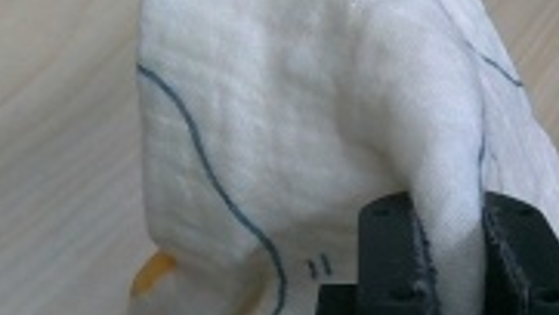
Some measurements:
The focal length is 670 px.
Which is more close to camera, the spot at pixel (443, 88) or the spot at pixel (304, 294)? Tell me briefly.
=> It looks like the spot at pixel (443, 88) is nearer.
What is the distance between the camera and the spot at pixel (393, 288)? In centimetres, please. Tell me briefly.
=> It's roughly 7.5cm from the lens.
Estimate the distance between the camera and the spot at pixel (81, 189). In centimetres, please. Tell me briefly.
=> Maybe 23.8cm.
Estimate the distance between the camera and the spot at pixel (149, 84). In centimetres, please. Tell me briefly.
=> Around 10.1cm.
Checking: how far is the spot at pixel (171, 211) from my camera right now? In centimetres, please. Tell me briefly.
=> About 10.4cm from the camera.
